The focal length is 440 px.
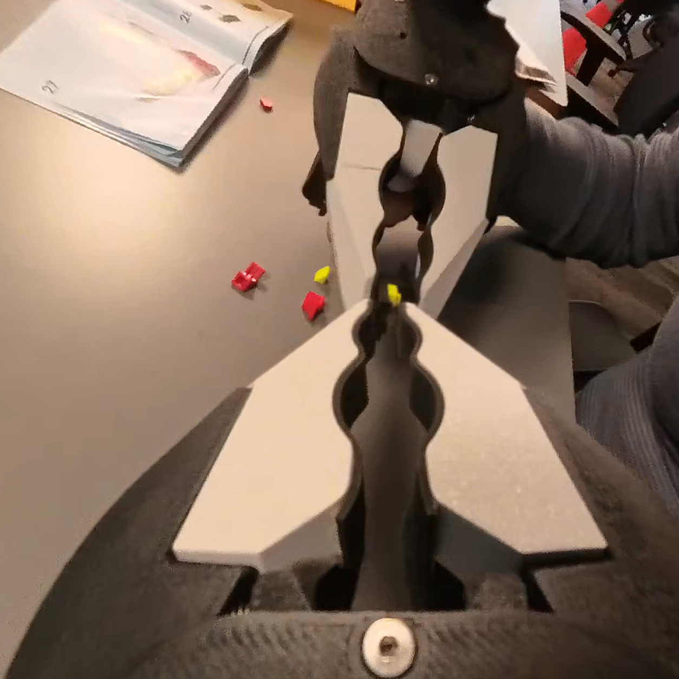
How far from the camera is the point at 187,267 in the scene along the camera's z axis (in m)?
0.24

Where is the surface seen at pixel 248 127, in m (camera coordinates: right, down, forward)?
(-0.060, -0.148, 0.321)

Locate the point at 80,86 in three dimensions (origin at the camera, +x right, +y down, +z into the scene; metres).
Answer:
(-0.145, -0.145, 0.277)

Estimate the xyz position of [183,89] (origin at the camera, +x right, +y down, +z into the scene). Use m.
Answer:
(-0.097, -0.160, 0.301)

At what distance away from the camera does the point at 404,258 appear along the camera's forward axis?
303 mm

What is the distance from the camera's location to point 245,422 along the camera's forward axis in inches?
3.52

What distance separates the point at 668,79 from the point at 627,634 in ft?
4.26

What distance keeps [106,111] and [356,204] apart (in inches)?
7.38

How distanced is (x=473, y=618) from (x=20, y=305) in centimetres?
21.3

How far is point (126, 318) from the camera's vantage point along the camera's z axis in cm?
21.2

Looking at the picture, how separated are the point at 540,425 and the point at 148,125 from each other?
28.3cm

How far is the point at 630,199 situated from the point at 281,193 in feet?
0.93

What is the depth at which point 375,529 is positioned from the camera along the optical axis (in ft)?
0.64

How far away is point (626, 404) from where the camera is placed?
0.944 ft

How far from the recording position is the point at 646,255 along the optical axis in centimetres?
35.9

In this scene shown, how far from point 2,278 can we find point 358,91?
16.8 cm

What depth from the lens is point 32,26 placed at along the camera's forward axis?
285 mm

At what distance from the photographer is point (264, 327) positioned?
234 millimetres
